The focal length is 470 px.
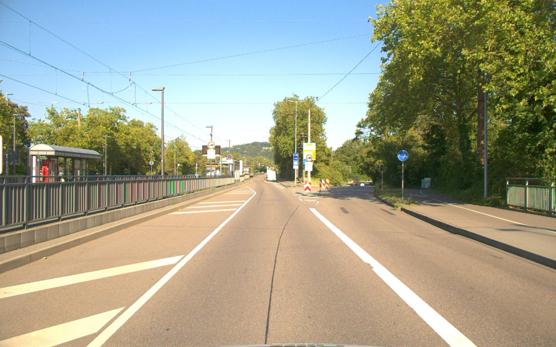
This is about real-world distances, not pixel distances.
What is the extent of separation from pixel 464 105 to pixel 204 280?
108 feet

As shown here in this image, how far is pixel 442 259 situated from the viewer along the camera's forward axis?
8959 millimetres

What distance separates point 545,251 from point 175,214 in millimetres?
12964

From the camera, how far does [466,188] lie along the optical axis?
106 feet

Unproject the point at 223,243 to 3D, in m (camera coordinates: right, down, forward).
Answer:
(-1.35, 1.60, 10.74)

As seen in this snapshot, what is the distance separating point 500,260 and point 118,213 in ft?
33.0

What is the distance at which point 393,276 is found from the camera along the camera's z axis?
735 cm

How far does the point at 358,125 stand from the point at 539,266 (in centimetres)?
6151

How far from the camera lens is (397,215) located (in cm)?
1997

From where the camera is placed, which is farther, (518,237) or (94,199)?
(94,199)

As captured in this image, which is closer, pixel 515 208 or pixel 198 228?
pixel 198 228

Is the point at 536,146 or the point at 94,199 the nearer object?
the point at 94,199

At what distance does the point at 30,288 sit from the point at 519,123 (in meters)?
18.1

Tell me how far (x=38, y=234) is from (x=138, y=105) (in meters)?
21.4

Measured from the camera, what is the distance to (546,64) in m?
15.1

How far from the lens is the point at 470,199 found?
85.9 feet

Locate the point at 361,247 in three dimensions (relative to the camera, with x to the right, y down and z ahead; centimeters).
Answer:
(177, 163, 1046)

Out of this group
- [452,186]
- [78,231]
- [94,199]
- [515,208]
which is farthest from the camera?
[452,186]

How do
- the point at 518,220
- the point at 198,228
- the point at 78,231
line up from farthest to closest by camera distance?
the point at 518,220
the point at 198,228
the point at 78,231

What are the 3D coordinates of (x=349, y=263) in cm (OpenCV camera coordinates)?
(120, 160, 843)

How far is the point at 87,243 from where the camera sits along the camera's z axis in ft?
33.3

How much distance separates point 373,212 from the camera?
70.9 feet

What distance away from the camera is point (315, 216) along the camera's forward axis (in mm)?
19123
